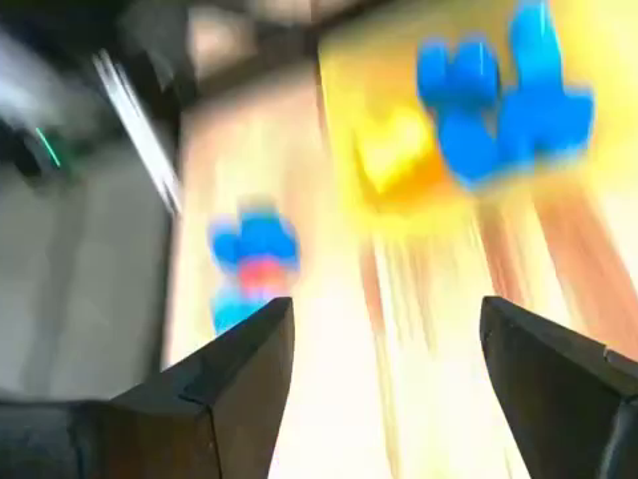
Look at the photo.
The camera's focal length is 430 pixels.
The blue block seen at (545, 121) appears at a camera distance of 307 mm.
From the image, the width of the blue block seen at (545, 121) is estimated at 62 mm.
